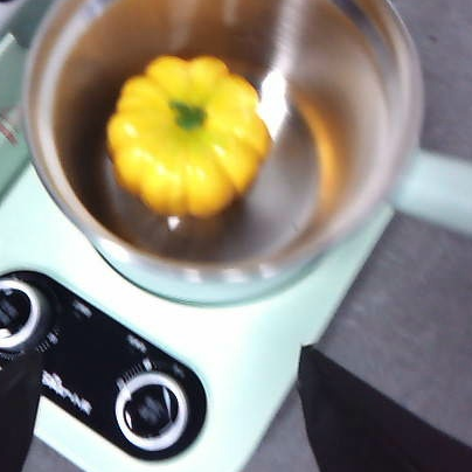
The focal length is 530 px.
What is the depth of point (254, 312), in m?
0.270
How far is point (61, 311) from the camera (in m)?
0.273
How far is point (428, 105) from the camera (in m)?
0.350
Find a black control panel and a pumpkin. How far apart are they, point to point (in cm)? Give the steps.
Black control panel: pixel (83, 369), depth ≈ 26.5 cm
Pumpkin: pixel (188, 136), depth ≈ 24.1 cm
Difference in the image plane ≈ 12.4 cm
Depth difference = 26.5 − 24.1 = 2.4 cm
Straight-line distance = √(difference in the image plane² + depth difference²) = √(12.4² + 2.4²) = 12.6 cm
